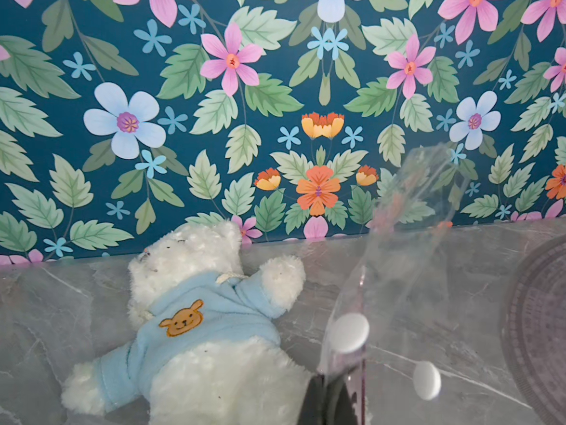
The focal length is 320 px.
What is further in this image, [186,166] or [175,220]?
[175,220]

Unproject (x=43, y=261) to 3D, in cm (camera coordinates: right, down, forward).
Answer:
(-34.0, 6.6, 52.9)

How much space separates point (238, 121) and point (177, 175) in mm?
113

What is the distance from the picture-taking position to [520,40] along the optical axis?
414mm

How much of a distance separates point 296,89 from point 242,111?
0.253 ft

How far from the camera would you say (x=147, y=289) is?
33.6cm

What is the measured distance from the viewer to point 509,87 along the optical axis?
0.450m

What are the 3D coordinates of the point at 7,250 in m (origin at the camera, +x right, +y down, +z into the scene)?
(-0.377, 0.048, 0.516)

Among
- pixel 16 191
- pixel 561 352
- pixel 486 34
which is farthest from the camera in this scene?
pixel 16 191

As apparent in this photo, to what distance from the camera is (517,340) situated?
0.377 metres

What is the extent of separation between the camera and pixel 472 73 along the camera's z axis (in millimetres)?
435

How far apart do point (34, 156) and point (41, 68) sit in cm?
10.5

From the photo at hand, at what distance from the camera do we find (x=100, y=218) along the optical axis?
501 millimetres

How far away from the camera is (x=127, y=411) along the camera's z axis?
1.111 ft

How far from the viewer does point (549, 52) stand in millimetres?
425

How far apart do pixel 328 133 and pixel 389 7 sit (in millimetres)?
168

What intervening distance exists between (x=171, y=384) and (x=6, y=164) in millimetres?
355

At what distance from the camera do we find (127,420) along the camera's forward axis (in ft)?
1.091

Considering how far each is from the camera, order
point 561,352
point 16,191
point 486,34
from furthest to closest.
point 16,191 → point 486,34 → point 561,352

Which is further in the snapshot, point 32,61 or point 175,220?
point 175,220

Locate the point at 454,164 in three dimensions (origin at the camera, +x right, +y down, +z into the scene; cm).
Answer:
(29.4, -7.6, 51.4)

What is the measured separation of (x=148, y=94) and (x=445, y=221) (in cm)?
50.2

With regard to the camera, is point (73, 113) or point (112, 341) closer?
point (112, 341)
